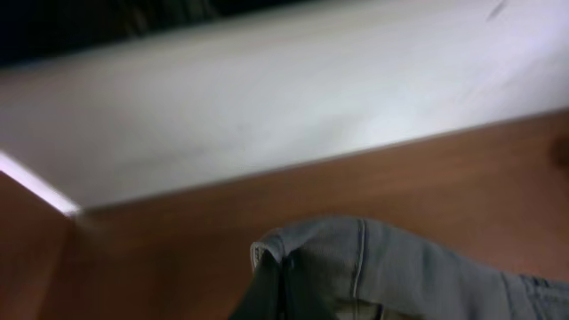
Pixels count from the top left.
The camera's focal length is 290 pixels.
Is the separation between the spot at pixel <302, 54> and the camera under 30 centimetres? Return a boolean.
False
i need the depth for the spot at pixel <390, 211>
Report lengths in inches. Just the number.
25.8
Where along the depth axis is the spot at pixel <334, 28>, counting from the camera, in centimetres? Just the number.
50.5
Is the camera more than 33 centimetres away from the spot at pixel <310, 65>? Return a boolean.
True
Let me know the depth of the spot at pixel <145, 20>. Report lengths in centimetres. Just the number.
46.4
